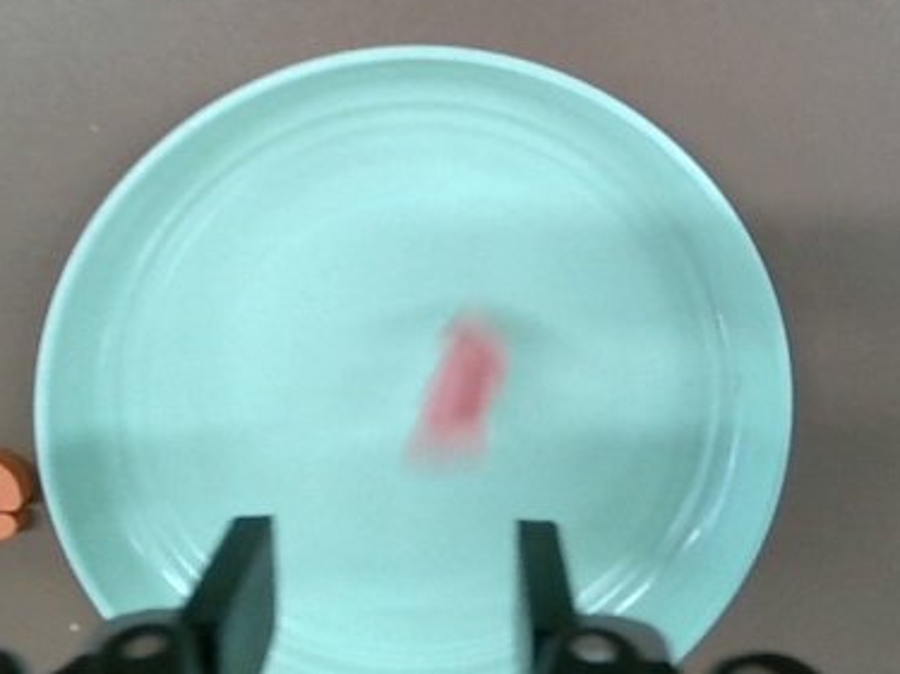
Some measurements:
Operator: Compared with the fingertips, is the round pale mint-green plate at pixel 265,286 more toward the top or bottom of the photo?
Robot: top
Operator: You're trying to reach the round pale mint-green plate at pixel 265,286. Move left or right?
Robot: left
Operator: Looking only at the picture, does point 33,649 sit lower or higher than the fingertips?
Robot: lower
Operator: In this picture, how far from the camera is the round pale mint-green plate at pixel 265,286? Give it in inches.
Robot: ~10.1 inches
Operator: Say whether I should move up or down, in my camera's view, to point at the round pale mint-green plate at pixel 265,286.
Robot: up
